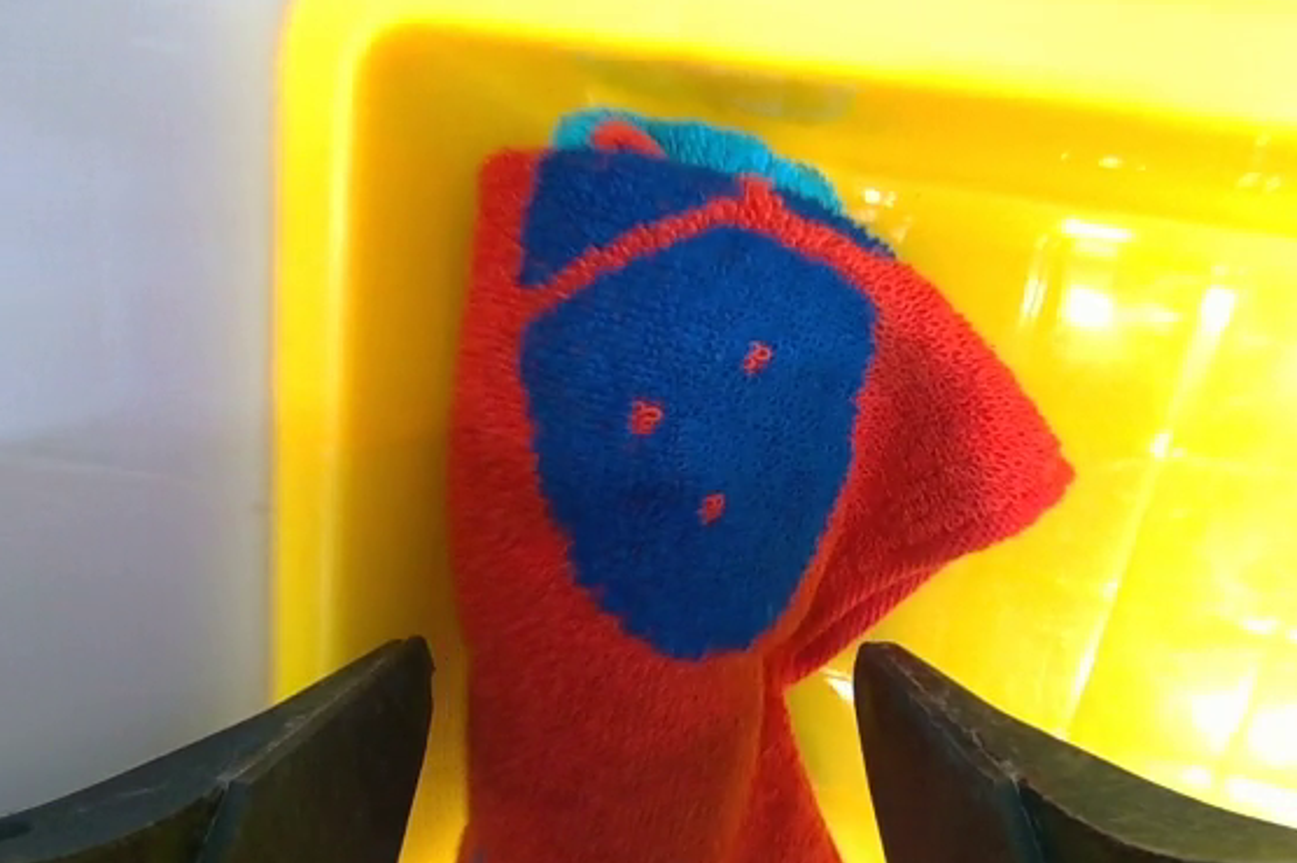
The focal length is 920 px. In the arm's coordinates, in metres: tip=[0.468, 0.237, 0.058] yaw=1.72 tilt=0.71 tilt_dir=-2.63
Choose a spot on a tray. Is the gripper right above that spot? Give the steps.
Tray: pixel (1232, 455)
Spot straight below the gripper: (640, 658)
Gap right in the picture ≈ 0.090 m
Gap up in the picture ≈ 0.032 m
Picture right, in the arm's axes = (cos(yaw), sin(yaw)) = (cos(1.72), sin(1.72)) = (-0.149, 0.989)
Picture up, in the arm's axes = (-sin(yaw), cos(yaw)) = (-0.989, -0.149)
Move = gap right * picture right + gap up * picture up = 0.090 * (-0.149, 0.989) + 0.032 * (-0.989, -0.149) = (-0.045, 0.084) m
Target = tip + move = (0.468, 0.237) + (-0.045, 0.084) = (0.423, 0.321) m
Distance to move = sqrt((-0.045)^2 + 0.084^2) = 0.095 m
Lined up (within 0.02 m)? 0.095 >= 0.02, so no
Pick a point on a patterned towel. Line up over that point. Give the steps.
Patterned towel: pixel (691, 570)
Spot straight below the gripper: (640, 658)
Gap right in the picture ≈ 0.013 m
Gap up in the picture ≈ 0.019 m
Picture right, in the arm's axes = (cos(yaw), sin(yaw)) = (cos(1.72), sin(1.72)) = (-0.149, 0.989)
Picture up, in the arm's axes = (-sin(yaw), cos(yaw)) = (-0.989, -0.149)
Move = gap right * picture right + gap up * picture up = 0.013 * (-0.149, 0.989) + 0.019 * (-0.989, -0.149) = (-0.021, 0.010) m
Target = tip + move = (0.468, 0.237) + (-0.021, 0.010) = (0.447, 0.247) m
Distance to move = sqrt((-0.021)^2 + 0.010^2) = 0.023 m
Already lined up (within 0.02 m)? 0.023 >= 0.02, so no
